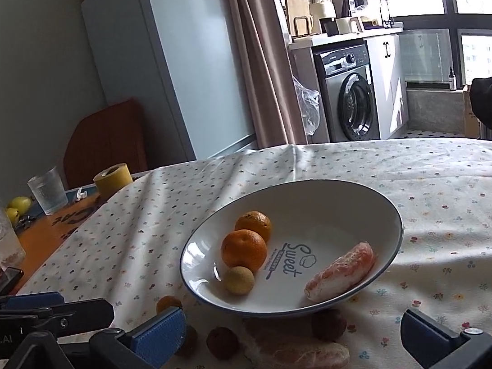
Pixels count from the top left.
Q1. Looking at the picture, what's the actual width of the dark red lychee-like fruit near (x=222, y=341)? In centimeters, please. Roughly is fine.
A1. 3 cm

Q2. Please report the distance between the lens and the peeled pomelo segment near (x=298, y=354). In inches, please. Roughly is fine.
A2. 9 in

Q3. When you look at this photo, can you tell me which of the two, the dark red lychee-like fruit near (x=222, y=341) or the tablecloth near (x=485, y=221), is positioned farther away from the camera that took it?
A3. the tablecloth

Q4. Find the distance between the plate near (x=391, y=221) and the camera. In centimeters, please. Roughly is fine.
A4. 30 cm

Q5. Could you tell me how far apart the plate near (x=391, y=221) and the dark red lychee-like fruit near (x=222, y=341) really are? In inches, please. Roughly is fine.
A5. 7 in

